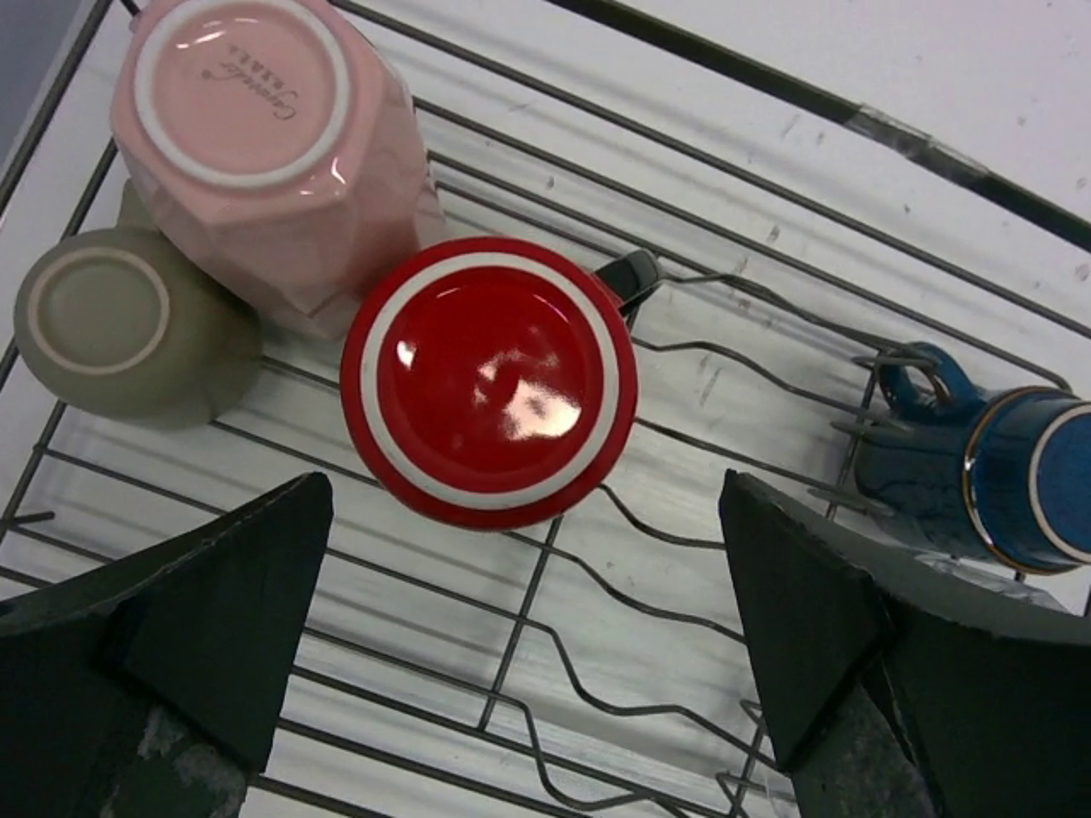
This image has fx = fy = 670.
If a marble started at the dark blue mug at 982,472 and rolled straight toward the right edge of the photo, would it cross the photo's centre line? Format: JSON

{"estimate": "no"}

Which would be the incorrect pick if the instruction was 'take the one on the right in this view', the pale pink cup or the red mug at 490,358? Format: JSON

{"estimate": "the pale pink cup"}

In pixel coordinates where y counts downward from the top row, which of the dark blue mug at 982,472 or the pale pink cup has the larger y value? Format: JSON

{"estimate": "the dark blue mug"}

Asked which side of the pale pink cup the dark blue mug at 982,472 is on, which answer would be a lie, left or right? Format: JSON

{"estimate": "left"}

